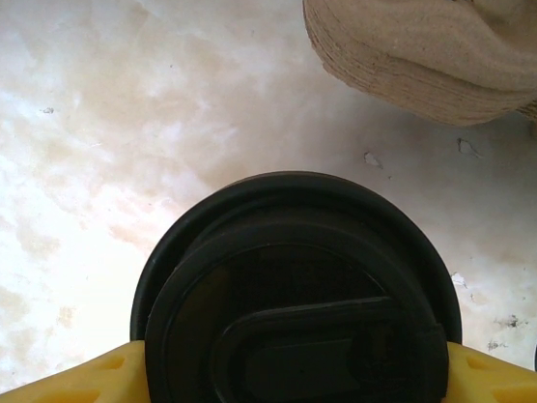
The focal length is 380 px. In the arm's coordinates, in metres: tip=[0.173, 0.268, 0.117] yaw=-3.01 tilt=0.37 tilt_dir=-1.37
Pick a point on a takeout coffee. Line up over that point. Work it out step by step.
Takeout coffee: pixel (292, 307)
Spot straight below the gripper: (293, 367)
Gap right in the picture ≈ -0.001 m
Gap up in the picture ≈ 0.017 m
Picture right, in the arm's axes = (cos(yaw), sin(yaw)) = (cos(-3.01), sin(-3.01)) = (-0.991, -0.131)
Picture up, in the arm's axes = (-sin(yaw), cos(yaw)) = (0.131, -0.991)
Move = gap right × picture right + gap up × picture up = -0.001 × (-0.991, -0.131) + 0.017 × (0.131, -0.991) = (0.003, -0.017) m
Target = tip + move = (0.173, 0.268) + (0.003, -0.017) = (0.176, 0.251) m
Length of the move = √(0.003² + (-0.017)²) = 0.017 m
Lined up to begin with (within 0.02 m)? 0.017 < 0.02, so yes
